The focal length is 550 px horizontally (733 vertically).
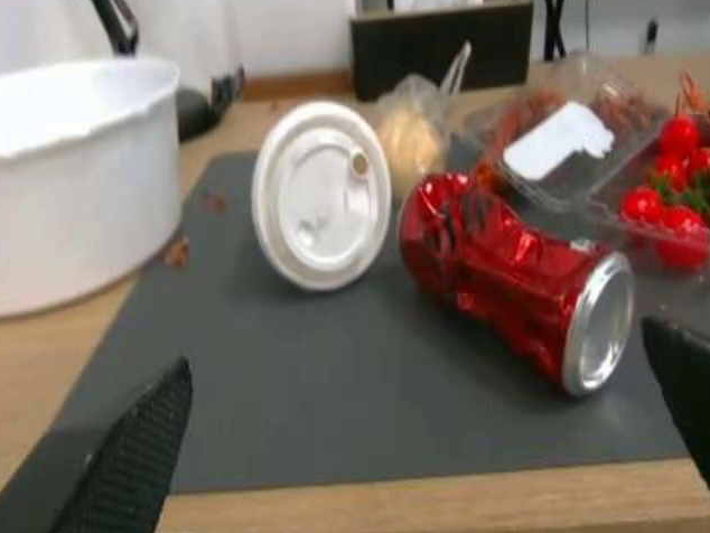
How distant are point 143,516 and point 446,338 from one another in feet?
0.772

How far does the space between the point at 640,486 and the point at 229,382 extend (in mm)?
206

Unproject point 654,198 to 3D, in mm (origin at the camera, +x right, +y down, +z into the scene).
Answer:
(200, -33, 366)

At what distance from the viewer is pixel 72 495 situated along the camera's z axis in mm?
79

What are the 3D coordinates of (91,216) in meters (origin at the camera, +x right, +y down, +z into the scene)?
(-0.175, -0.024, 0.369)

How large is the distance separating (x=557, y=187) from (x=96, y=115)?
40.8 cm

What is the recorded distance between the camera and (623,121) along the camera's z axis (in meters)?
0.492

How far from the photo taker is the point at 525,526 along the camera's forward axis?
21.6cm

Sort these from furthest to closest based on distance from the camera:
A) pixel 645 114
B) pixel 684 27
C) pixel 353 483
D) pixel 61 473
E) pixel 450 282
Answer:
pixel 684 27
pixel 645 114
pixel 450 282
pixel 353 483
pixel 61 473

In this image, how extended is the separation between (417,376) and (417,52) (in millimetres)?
476

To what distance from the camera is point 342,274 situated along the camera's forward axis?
0.356 metres

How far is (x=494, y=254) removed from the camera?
295 millimetres

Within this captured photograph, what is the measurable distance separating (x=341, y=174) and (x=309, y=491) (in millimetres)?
157

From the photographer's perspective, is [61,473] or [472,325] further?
[472,325]

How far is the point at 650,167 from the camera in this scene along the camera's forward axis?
1.367 feet

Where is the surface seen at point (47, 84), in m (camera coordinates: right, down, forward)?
(-0.279, -0.123, 0.510)

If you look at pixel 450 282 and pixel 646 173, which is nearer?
pixel 450 282

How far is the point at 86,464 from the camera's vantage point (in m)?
0.084

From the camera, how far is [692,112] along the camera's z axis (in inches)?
20.63

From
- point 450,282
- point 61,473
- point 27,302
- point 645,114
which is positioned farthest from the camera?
point 645,114

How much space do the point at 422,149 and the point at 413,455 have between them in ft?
0.808

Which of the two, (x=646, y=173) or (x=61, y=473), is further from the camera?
(x=646, y=173)

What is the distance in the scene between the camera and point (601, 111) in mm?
503
